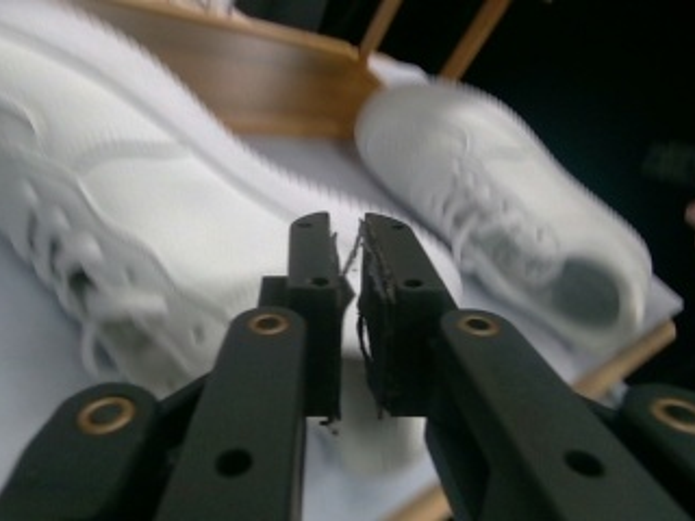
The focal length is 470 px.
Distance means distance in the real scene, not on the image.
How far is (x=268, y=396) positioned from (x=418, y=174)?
340mm

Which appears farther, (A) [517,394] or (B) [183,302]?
(B) [183,302]

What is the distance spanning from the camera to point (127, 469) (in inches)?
1.97

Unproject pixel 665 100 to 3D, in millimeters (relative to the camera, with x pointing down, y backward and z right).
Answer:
(-355, -1087, 704)

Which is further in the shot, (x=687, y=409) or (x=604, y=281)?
(x=604, y=281)

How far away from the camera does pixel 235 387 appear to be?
0.203ft

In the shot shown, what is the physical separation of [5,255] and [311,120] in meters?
0.296

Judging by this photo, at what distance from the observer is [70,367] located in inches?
7.61

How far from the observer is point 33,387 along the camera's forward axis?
0.181 m

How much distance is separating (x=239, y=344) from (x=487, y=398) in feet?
0.118

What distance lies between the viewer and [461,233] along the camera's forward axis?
36.4 cm

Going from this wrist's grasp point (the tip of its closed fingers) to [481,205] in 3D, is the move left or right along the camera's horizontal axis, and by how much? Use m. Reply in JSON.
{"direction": "right", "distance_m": 0.095}

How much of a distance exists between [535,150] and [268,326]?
0.357 meters

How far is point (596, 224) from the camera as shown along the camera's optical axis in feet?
1.164

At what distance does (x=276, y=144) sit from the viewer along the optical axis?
399mm

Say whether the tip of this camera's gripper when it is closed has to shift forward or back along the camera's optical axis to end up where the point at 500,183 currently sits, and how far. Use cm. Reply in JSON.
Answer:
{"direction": "forward", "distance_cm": 24.3}

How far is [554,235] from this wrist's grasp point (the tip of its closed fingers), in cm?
26.6

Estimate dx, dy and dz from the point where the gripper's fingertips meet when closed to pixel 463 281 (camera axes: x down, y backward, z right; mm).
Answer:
(15, -275, 90)

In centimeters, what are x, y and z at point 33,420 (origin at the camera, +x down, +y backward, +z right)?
(6.2, -17.3, -12.1)

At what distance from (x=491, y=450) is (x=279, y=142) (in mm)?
373

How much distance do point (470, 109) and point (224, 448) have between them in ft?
1.209

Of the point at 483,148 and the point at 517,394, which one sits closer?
the point at 517,394

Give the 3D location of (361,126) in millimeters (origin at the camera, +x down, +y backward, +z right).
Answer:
(-114, -404, 11)

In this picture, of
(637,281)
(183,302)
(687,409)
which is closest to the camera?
(687,409)

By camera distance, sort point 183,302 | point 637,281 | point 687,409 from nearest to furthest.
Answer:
1. point 687,409
2. point 183,302
3. point 637,281

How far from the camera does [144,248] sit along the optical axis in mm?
150

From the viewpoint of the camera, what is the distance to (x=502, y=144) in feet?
1.209
